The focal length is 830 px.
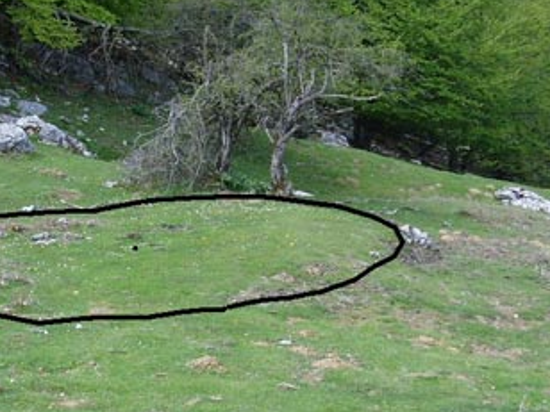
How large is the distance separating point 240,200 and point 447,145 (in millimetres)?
30414

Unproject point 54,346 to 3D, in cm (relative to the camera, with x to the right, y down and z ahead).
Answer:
(-349, 222, 1276)

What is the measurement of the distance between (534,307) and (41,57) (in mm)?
29271

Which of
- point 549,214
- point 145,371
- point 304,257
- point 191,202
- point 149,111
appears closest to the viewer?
point 145,371

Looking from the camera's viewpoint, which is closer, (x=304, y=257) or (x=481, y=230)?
(x=304, y=257)

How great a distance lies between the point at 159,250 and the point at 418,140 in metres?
37.7

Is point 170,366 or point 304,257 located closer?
point 170,366

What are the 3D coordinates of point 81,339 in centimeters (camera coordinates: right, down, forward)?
(-317, 218, 1322)

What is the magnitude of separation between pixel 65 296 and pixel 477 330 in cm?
813

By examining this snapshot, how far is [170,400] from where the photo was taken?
10866 millimetres

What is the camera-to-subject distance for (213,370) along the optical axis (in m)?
12.3

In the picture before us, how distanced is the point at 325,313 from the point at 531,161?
1546 inches

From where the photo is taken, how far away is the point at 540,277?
21.9 metres

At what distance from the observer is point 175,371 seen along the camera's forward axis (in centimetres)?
1208

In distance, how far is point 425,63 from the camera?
4371cm

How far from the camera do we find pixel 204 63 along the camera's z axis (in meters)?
30.6

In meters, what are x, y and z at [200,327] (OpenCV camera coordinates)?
(-1.32, 2.16, 14.58)

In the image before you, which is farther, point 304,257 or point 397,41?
point 397,41

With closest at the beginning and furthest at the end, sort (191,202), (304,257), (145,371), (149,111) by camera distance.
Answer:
(145,371), (304,257), (191,202), (149,111)

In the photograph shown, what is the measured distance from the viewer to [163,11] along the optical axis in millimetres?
34418

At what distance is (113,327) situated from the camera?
14.1m

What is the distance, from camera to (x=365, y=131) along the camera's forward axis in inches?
2029

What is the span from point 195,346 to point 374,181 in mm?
25152
